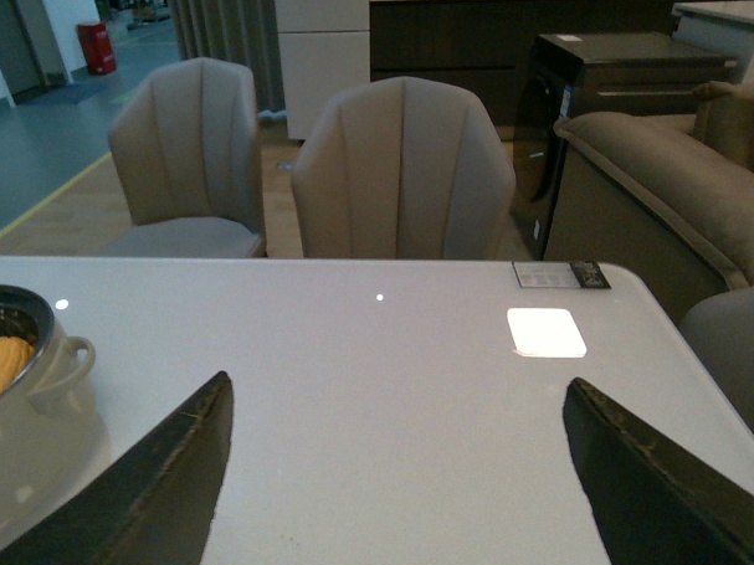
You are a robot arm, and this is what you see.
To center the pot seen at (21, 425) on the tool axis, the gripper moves 0.279 m left and 0.228 m down.
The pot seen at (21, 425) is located 0.416 m from the end effector's fingertips.
